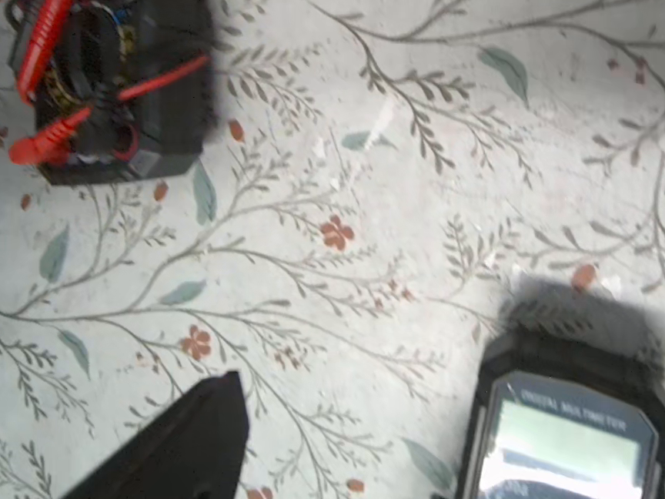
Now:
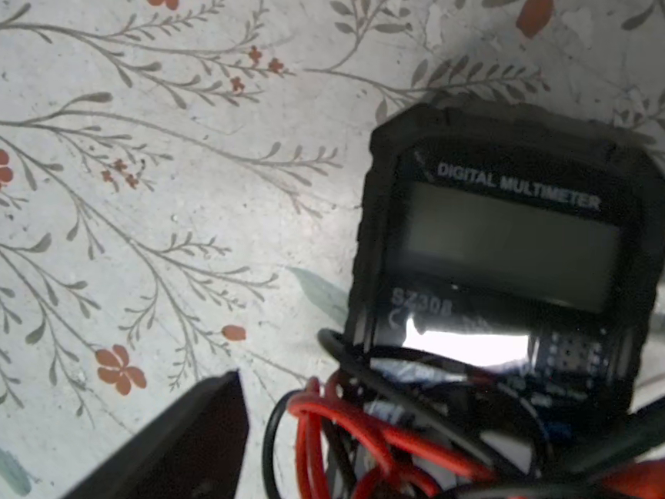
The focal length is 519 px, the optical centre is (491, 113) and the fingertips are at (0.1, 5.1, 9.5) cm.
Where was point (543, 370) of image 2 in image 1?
out of view
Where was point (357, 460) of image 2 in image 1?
out of view
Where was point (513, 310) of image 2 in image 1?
[569, 495]
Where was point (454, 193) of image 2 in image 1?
[531, 411]
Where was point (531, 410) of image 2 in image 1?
out of view
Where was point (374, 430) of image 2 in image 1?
out of view
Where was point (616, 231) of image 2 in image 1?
[636, 445]
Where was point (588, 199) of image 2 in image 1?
[618, 423]
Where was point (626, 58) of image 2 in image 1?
[644, 312]
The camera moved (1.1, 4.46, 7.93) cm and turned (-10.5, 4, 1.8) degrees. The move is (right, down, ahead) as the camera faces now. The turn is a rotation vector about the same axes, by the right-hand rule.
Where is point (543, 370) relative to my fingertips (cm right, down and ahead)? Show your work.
In image 1: out of view, so can't triangulate
Estimated depth ≈ 11.6 cm
Right of the camera ≈ 1.2 cm
Down from the camera ≈ 5.4 cm
Offset = (right, down, depth) - fingertips = (1.2, 5.4, 11.6) - (0.1, 5.1, 9.5) = (1.1, 0.3, 2.1) cm
Would the fingertips close on that exact spot? no
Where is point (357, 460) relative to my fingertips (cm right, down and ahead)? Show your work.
In image 1: out of view, so can't triangulate
Estimated depth ≈ 12.1 cm
Right of the camera ≈ -3.1 cm
Down from the camera ≈ 7.6 cm
Offset = (right, down, depth) - fingertips = (-3.1, 7.6, 12.1) - (0.1, 5.1, 9.5) = (-3.2, 2.5, 2.6) cm
Would the fingertips close on that exact spot? no
